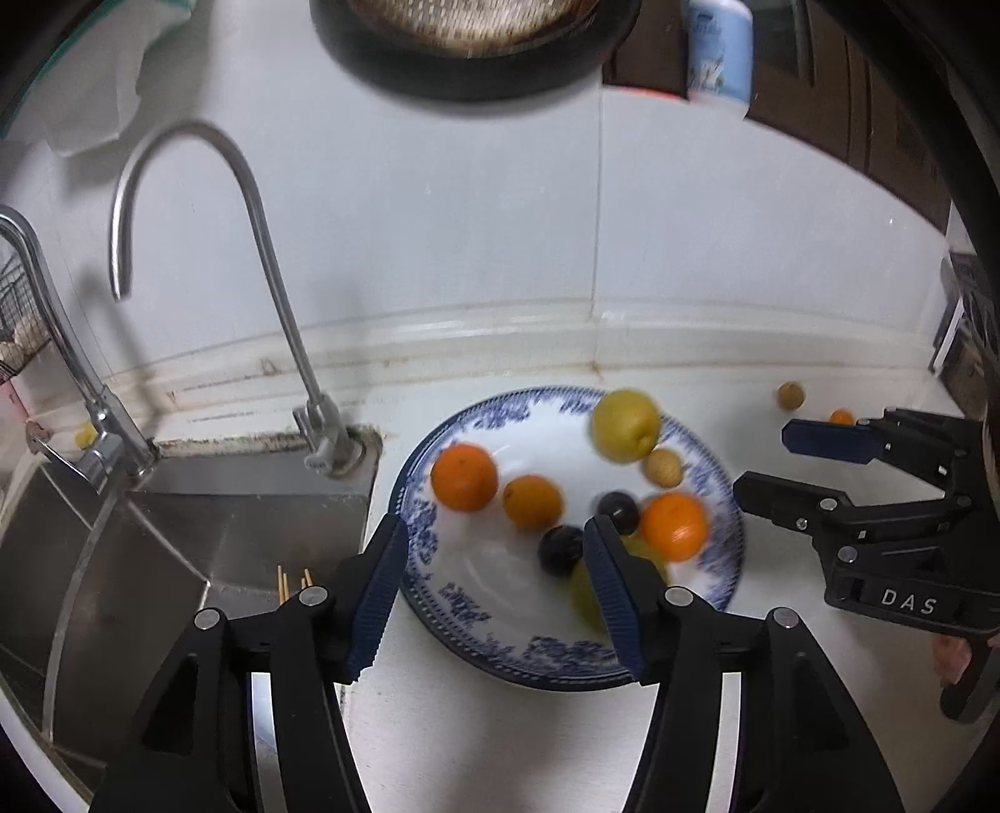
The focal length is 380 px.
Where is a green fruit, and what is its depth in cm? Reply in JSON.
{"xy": [626, 421], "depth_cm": 22.5}
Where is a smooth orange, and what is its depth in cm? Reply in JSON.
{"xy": [463, 473], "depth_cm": 21.2}
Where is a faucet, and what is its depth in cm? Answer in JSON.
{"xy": [320, 408], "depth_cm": 25.0}
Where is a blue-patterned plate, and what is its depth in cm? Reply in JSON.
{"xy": [477, 585], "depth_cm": 18.7}
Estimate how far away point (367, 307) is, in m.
0.299
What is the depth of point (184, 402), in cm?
32.8
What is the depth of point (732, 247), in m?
0.269
